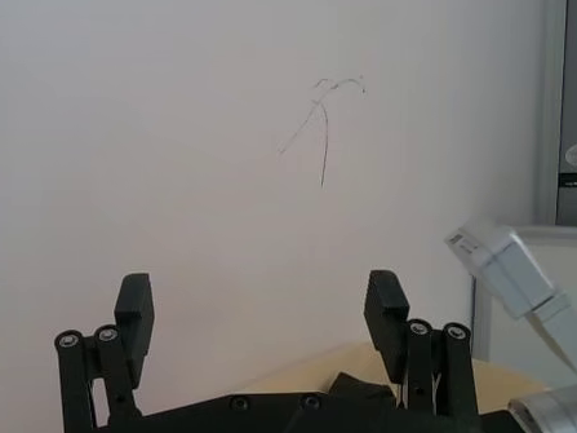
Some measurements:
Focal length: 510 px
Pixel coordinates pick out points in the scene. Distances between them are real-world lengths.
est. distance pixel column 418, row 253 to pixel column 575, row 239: 264 mm
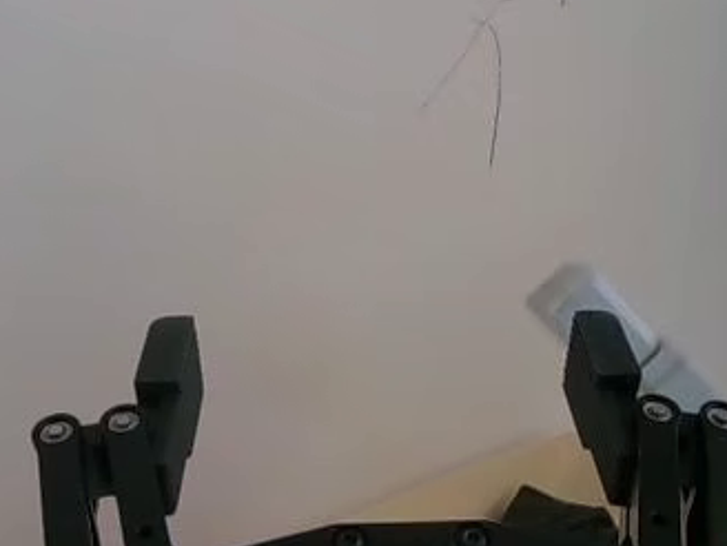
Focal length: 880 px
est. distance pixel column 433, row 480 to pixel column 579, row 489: 138 mm
